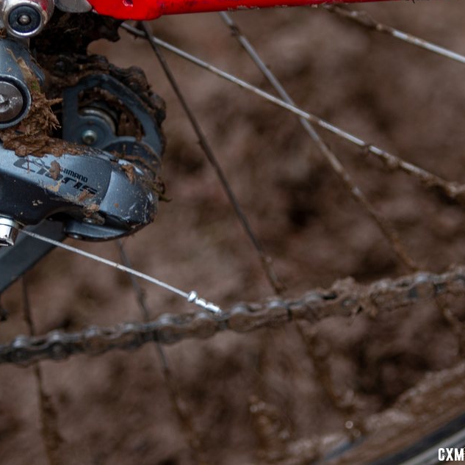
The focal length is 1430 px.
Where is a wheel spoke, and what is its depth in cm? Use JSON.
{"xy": [256, 242], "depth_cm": 56.0}
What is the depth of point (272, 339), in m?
0.64
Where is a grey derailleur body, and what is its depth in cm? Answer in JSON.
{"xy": [15, 175], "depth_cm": 42.3}
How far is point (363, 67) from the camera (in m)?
0.71
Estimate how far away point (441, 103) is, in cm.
70.0
